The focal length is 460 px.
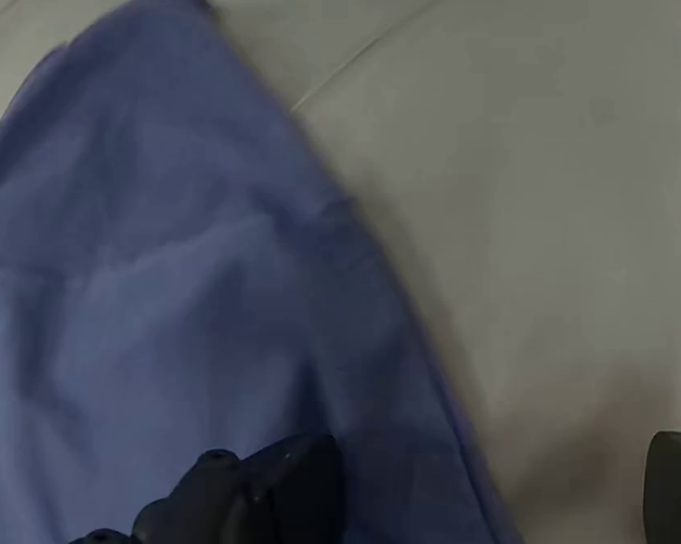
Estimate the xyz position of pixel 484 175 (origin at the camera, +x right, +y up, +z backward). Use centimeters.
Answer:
(4.3, 3.0, -13.4)

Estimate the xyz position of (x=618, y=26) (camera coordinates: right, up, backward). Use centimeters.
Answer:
(12.0, 11.5, -16.2)

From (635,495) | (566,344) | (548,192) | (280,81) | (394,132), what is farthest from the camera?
(280,81)

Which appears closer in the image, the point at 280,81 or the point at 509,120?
the point at 509,120

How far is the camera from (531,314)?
4.34 inches

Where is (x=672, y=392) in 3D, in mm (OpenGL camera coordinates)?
(80, -32, -91)

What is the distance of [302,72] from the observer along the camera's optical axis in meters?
0.175

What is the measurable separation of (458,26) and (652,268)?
0.132 meters

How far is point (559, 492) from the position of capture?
8.9 cm

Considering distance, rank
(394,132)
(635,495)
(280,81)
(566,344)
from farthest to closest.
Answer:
(280,81), (394,132), (566,344), (635,495)

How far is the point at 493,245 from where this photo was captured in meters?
0.122

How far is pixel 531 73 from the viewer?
15.4 centimetres

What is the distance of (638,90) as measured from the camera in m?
0.141

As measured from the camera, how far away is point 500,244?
122 mm

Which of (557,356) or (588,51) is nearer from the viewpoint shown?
(557,356)

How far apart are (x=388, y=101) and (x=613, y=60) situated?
0.315ft

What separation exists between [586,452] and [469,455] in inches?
1.09

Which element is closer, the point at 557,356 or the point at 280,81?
the point at 557,356

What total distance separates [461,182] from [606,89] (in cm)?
7.5

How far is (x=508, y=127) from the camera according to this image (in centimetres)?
14.2

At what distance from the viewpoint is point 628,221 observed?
4.57 inches

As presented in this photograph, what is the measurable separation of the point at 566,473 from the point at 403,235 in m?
0.077

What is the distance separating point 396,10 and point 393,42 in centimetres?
2.8
